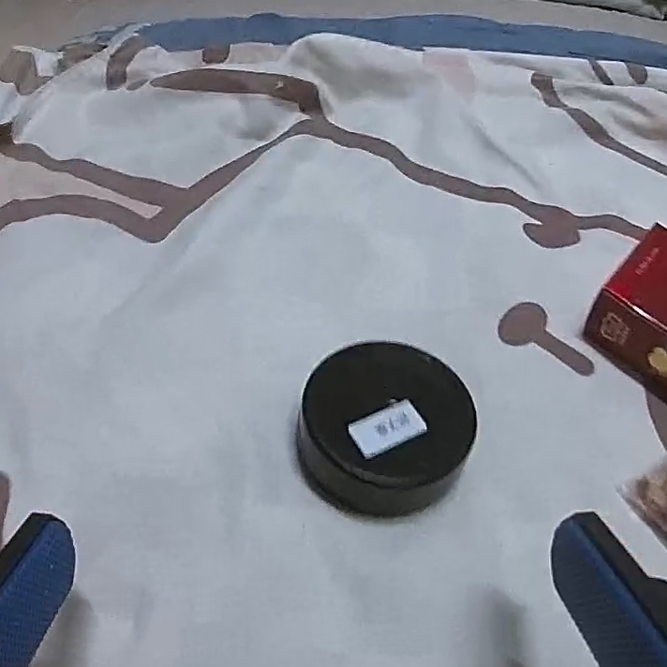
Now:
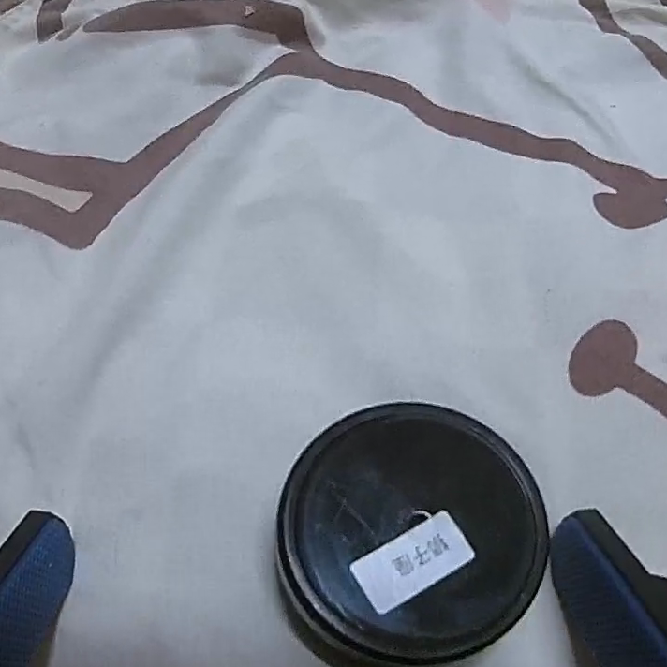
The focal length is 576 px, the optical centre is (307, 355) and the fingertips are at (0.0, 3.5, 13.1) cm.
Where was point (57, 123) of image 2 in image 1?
[134, 153]
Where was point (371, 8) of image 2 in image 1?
[369, 86]
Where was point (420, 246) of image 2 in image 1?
[397, 250]
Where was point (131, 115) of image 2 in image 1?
[191, 154]
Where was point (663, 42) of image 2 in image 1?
[595, 113]
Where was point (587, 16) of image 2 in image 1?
[536, 93]
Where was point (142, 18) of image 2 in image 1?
[198, 81]
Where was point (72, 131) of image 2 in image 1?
[146, 161]
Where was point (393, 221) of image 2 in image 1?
[379, 234]
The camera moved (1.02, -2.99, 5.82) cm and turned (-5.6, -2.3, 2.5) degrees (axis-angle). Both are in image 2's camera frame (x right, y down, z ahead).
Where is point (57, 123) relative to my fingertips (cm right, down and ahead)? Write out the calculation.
Match in image 1: (134, 153)
Lens distortion: too large to triangulate
Estimated depth ≈ 15.6 cm
Right of the camera ≈ -7.7 cm
Down from the camera ≈ -7.2 cm
Offset = (right, down, depth) - fingertips = (-7.7, -7.2, 15.6) - (0.0, 3.5, 13.1) = (-7.7, -10.7, 2.5) cm
Would closing now pinch that exact spot? no
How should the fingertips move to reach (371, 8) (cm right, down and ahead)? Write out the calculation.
Match in image 1: (369, 86)
Lens distortion: too large to triangulate
Estimated depth ≈ 17.8 cm
Right of the camera ≈ 2.3 cm
Down from the camera ≈ -12.4 cm
Offset = (right, down, depth) - fingertips = (2.3, -12.4, 17.8) - (0.0, 3.5, 13.1) = (2.3, -15.9, 4.7) cm
Would closing now pinch that exact spot? no
